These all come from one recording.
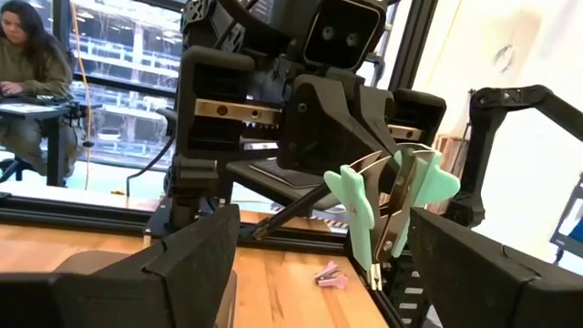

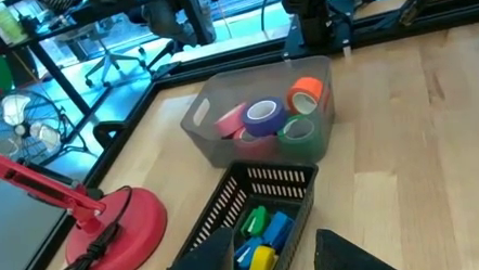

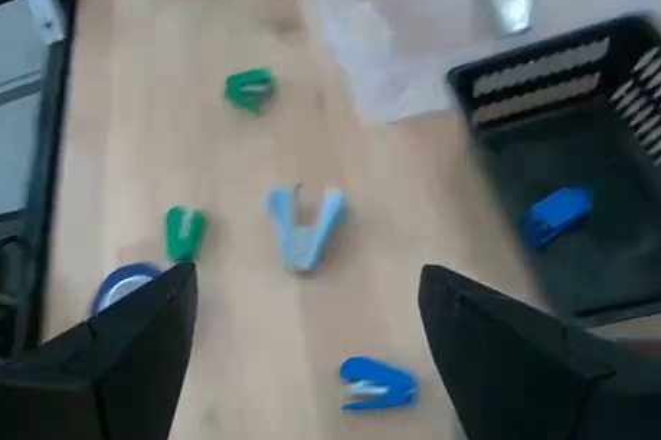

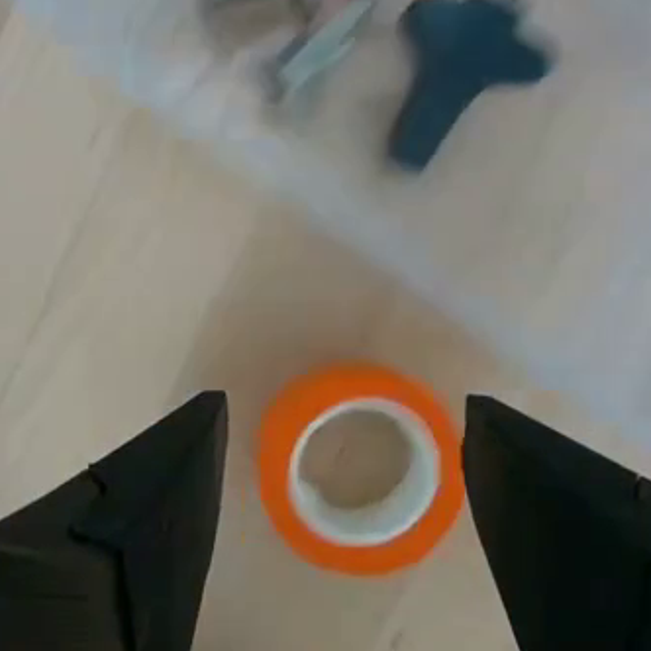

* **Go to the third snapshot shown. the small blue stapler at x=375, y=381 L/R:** Right.
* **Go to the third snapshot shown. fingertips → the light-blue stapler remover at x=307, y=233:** 7 inches.
